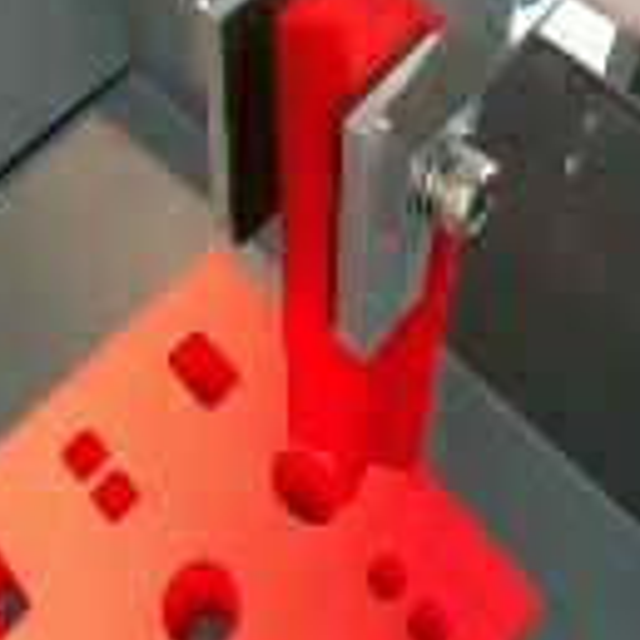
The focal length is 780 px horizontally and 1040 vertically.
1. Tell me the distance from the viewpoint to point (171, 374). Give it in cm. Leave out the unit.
40.7
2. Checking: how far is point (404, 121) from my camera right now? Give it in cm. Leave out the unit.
11.5
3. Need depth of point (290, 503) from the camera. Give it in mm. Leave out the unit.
406
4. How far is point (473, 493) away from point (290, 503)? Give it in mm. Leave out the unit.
110
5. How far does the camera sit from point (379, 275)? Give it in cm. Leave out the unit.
13.3
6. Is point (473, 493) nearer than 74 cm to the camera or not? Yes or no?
Yes
